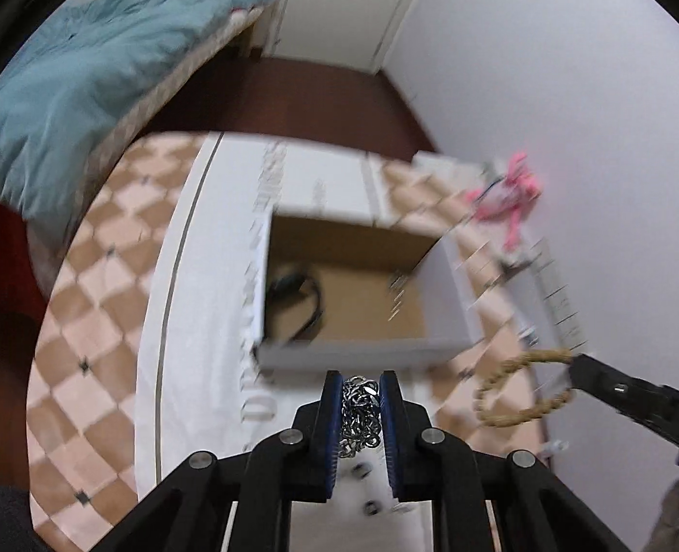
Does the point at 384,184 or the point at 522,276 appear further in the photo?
the point at 522,276

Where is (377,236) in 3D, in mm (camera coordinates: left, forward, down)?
(-36, 286, -39)

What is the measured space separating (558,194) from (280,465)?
0.97 m

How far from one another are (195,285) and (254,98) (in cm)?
148.6

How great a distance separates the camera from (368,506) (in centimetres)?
19.3

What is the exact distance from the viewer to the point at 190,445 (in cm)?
18.5

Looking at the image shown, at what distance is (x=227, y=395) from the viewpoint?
0.713ft

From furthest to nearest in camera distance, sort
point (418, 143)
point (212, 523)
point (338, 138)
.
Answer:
1. point (418, 143)
2. point (338, 138)
3. point (212, 523)

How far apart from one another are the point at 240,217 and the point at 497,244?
2.676ft

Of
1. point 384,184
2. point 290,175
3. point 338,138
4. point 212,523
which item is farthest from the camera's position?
point 338,138

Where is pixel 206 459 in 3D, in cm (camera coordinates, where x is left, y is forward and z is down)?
(3.8, 6.4, 4.9)

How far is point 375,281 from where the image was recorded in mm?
319

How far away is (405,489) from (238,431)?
0.614ft

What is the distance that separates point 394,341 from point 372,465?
0.12 m

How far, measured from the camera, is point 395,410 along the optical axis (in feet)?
0.29

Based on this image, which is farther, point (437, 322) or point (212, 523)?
point (437, 322)

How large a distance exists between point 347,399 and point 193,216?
0.28 m

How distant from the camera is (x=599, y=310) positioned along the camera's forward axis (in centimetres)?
55.9

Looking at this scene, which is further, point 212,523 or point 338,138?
point 338,138

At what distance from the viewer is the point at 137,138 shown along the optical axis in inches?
17.94

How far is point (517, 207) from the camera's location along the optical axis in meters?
0.82

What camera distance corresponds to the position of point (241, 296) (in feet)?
0.89

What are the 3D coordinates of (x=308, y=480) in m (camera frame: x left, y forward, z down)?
(0.009, 0.062, 0.051)
